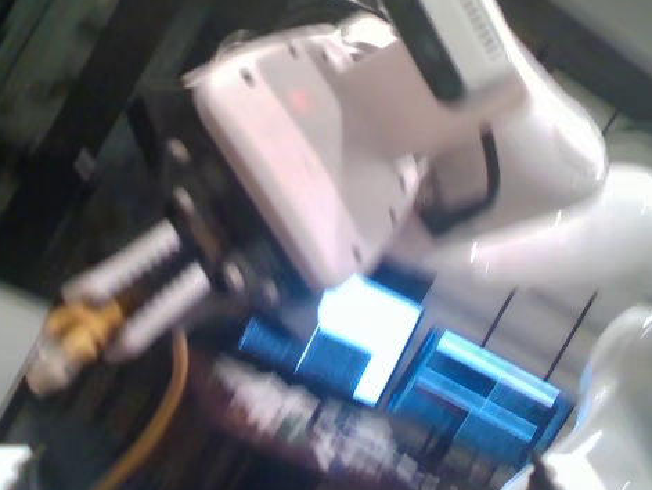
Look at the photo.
Please tell me the depth of the spot at (230, 373) as seen from the camera. Reply in plain English.
I'd say 1.94 meters.
What is the distance between the camera and the spot at (503, 414)? Reply in plain English.
It's about 2.21 meters away.
What is the depth value of the spot at (428, 458)? Reply in plain English.
Its depth is about 2.17 meters.
